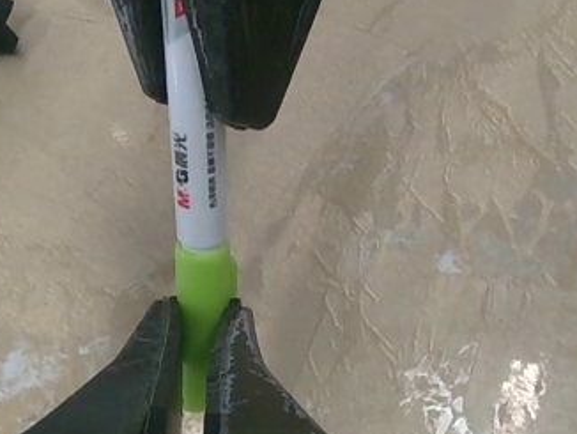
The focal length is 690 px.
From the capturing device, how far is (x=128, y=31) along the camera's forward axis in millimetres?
115

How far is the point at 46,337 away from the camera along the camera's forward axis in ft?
0.712

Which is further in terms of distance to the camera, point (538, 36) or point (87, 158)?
point (538, 36)

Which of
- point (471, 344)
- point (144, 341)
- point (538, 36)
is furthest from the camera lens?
point (538, 36)

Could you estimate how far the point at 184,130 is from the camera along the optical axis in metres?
0.119

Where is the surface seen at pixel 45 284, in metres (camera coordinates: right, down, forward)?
(-0.081, 0.022, 0.225)

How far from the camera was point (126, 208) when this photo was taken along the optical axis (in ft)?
0.780

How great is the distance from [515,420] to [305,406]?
62 millimetres

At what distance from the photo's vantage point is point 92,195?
240mm

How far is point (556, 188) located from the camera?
244mm

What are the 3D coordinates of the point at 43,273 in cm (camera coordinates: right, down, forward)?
(-8.3, 1.9, 22.7)

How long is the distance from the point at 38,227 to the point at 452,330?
0.467ft

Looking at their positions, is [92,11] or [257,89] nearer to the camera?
[257,89]

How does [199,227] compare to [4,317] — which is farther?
[4,317]

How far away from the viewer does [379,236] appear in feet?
0.769

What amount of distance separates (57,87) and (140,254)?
0.080 meters

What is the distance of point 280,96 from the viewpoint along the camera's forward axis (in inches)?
4.75

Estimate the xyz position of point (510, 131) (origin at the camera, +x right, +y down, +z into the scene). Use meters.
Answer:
(0.079, -0.031, 0.254)

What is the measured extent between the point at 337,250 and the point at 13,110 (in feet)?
0.438

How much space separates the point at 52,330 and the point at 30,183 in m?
0.057

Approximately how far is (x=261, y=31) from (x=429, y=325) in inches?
5.42

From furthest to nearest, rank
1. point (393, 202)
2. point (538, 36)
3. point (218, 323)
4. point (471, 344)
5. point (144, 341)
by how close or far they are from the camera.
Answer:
point (538, 36), point (393, 202), point (471, 344), point (218, 323), point (144, 341)

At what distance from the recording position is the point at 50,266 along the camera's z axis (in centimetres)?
22.8
